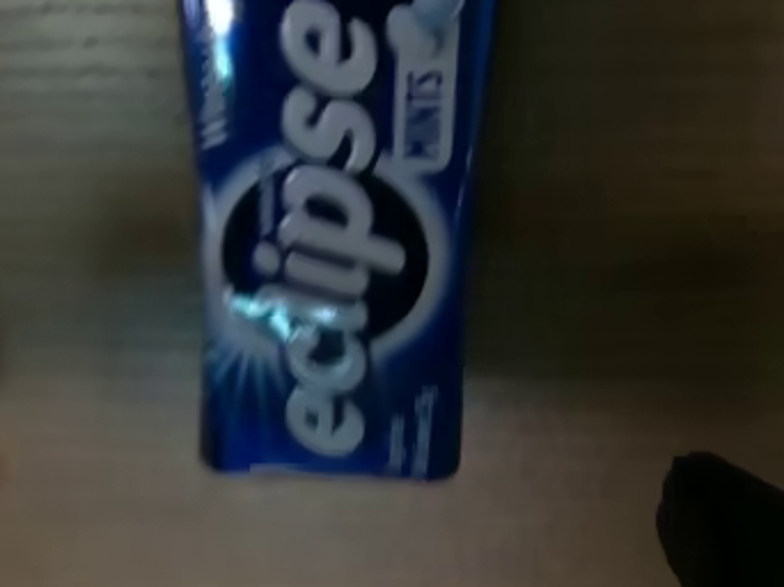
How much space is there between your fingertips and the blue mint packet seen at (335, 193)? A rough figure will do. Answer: 0.04 metres
